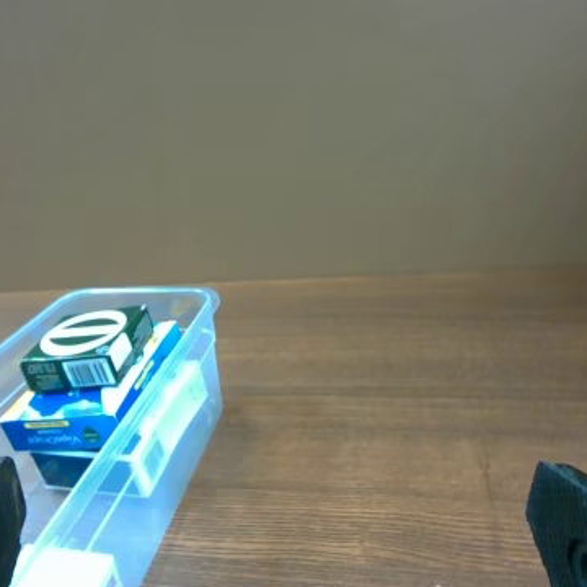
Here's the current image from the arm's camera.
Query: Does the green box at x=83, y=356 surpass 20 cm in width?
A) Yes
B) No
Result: B
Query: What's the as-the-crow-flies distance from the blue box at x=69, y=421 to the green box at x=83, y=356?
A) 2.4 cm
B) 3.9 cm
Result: B
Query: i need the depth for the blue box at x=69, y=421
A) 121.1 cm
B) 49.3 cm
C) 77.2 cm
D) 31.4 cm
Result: D
